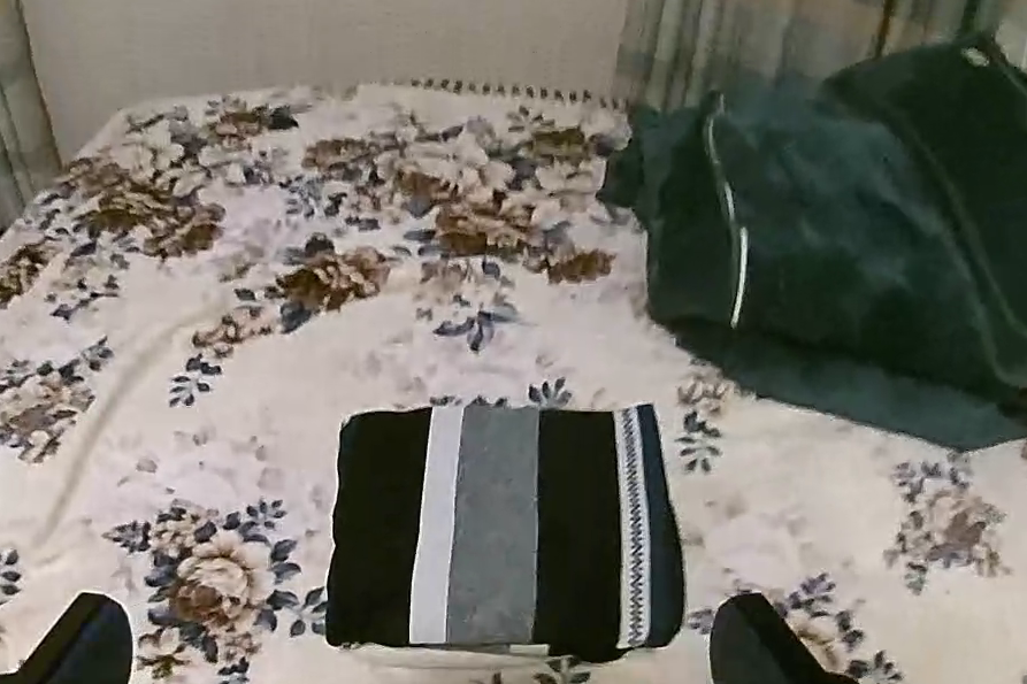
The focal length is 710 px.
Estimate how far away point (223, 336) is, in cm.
81.7
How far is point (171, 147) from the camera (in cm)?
113.1
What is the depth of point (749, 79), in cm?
127.6
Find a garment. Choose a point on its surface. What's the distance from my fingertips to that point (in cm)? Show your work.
Where the fingertips would meet: pixel (412, 583), depth ~ 13.1 cm
Garment: pixel (478, 522), depth ~ 54.9 cm
Forward = object depth - fingertip depth = 54.9 - 13.1 = 41.8 cm
Right of the fingertips ~ 5.2 cm
Down from the fingertips ~ 6.2 cm
Total distance = sqrt(forward**2 + right**2 + down**2) = sqrt(41.8**2 + 5.2**2 + 6.2**2) = 42.6 cm
